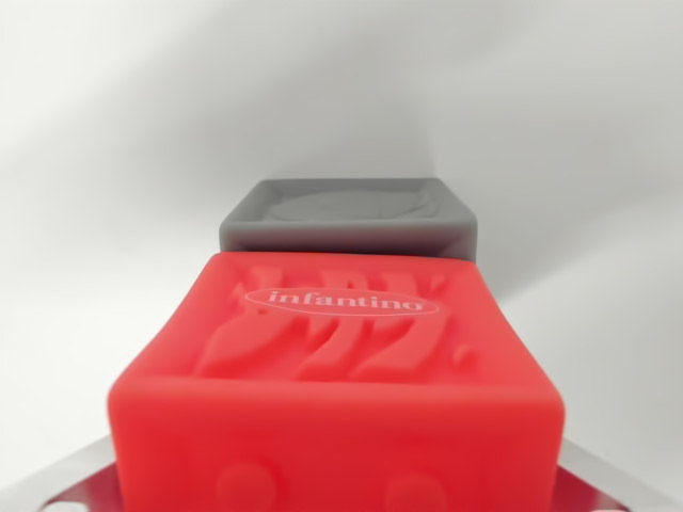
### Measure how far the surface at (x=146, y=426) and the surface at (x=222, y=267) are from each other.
4 cm

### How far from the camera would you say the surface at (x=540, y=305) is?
17 cm

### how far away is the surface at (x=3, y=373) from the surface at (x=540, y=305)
18 cm

